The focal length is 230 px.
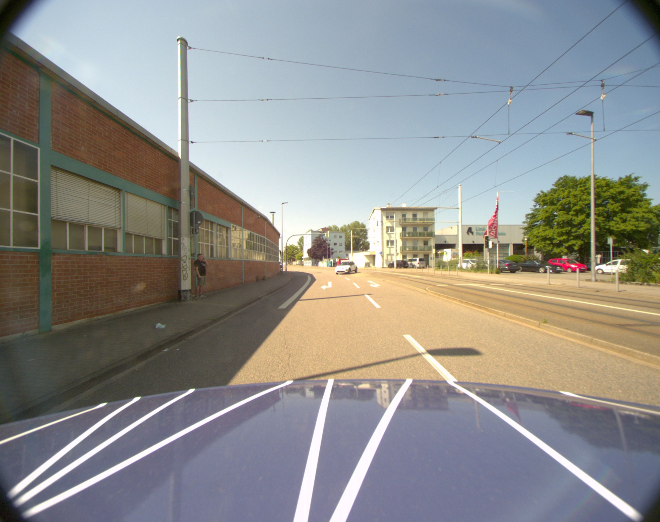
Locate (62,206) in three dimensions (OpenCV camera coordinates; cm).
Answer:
(-570, -121, 491)

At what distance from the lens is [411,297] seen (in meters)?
10.3

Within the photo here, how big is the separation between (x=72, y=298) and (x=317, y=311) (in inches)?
235

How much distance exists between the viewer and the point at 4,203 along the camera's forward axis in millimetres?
4183

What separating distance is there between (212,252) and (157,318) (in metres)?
5.10

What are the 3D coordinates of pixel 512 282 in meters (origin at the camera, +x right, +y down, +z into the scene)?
(11.70, 1.23, 14.96)

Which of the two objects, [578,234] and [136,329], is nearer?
[136,329]

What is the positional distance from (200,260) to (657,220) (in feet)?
145

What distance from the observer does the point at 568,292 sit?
10.4 metres

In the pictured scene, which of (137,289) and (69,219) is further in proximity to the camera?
(137,289)

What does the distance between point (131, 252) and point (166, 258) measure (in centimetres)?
118

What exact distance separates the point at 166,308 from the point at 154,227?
2661 mm

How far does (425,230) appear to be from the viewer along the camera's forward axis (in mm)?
46754

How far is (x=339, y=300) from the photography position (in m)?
9.86

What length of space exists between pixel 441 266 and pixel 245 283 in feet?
81.0

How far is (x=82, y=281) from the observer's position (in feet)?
17.2

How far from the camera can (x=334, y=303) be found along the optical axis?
30.6 ft

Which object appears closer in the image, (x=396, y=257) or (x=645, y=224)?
(x=645, y=224)

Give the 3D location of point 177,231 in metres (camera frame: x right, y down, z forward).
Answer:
(-5.25, -1.08, 7.92)

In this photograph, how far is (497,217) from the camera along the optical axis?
2111 centimetres

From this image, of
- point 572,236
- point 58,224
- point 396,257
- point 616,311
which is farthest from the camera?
point 396,257

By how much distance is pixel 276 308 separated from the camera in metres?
8.59

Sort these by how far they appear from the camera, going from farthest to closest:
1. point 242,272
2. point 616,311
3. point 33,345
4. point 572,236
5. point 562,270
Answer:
1. point 572,236
2. point 562,270
3. point 242,272
4. point 616,311
5. point 33,345
